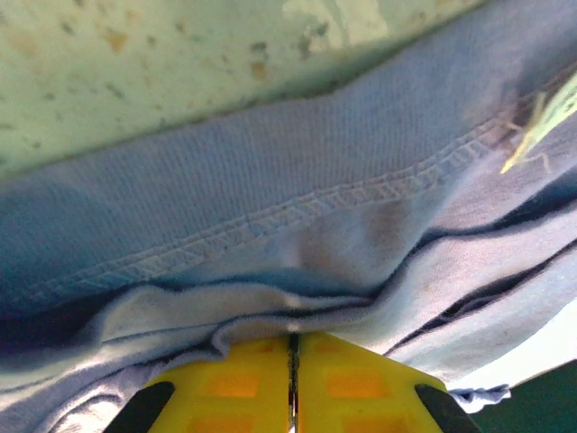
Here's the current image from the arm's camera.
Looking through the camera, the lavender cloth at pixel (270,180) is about 52mm away.
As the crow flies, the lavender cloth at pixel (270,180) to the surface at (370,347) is 74mm.
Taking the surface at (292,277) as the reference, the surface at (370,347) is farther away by 31mm.
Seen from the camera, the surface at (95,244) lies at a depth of 49mm.
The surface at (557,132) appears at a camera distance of 65mm.
